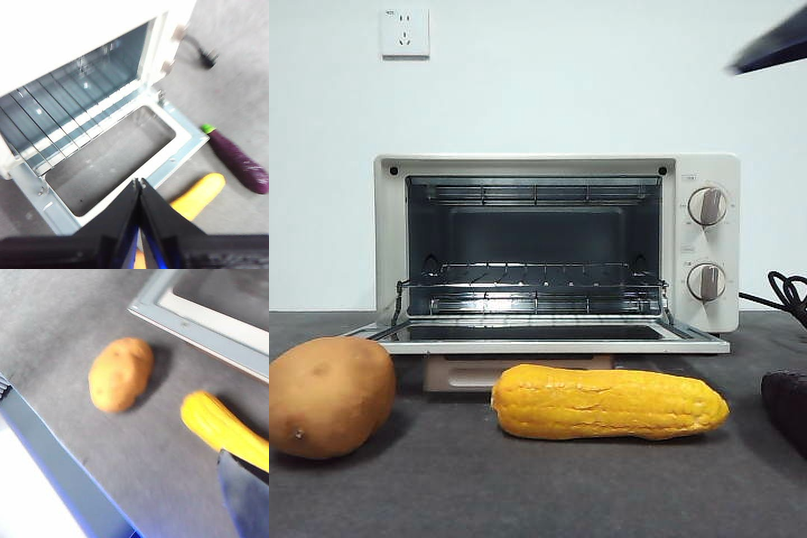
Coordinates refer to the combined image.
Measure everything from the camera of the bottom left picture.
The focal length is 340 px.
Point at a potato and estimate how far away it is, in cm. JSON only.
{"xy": [121, 373], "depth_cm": 36.9}
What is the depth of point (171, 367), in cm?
39.6
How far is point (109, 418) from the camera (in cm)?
41.6
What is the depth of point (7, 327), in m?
0.614
